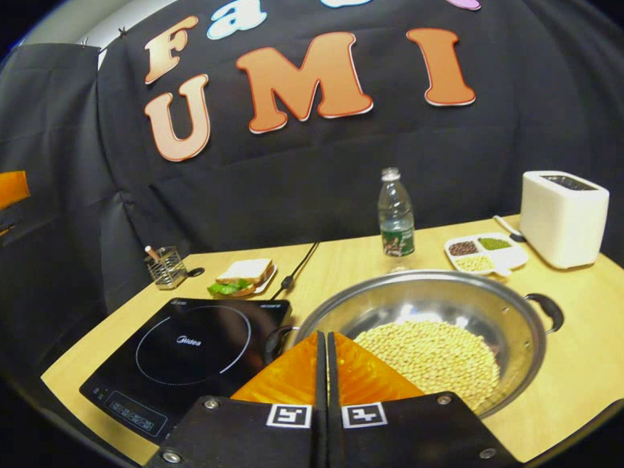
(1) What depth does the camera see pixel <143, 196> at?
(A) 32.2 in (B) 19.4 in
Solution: (A)
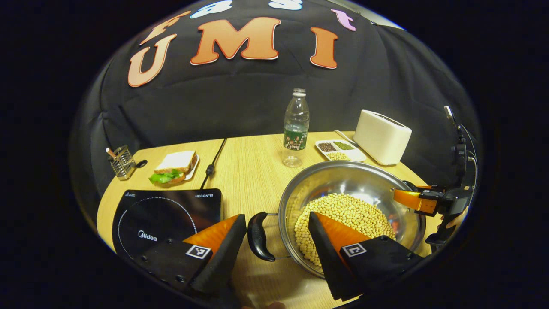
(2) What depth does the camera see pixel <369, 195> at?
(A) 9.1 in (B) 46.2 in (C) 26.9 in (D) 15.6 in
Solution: (A)
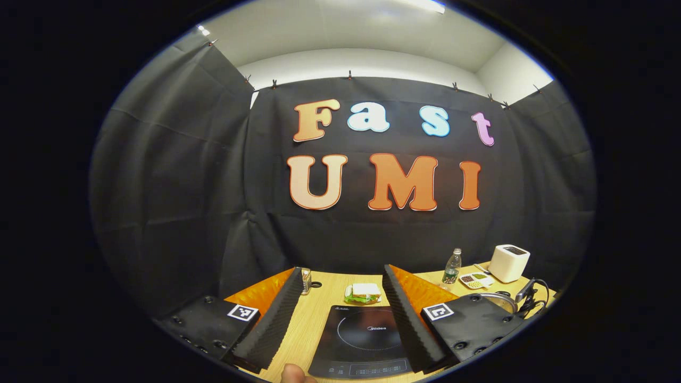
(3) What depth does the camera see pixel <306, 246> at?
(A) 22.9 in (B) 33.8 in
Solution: (B)
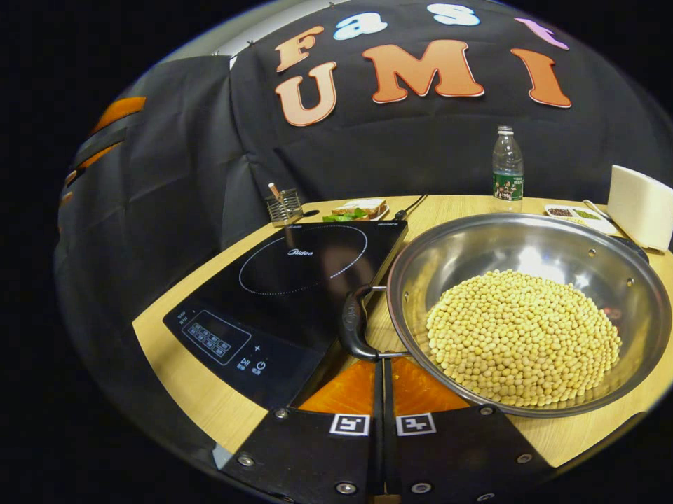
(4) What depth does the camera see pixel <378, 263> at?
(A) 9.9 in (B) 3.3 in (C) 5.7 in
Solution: (A)
